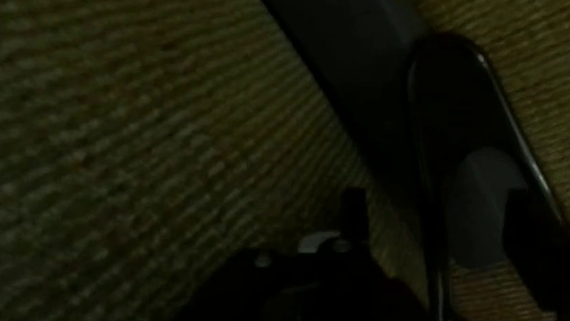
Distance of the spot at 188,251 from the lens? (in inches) Approximately 4.7 in.
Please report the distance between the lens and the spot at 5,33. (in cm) Its depth is about 10.6 cm.
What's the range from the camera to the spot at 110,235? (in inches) It's roughly 4.2 in from the lens.
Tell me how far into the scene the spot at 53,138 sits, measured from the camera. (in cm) Roughly 10.5 cm.
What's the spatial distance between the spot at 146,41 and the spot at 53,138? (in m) ~0.041 m
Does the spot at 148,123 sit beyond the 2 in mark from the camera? yes
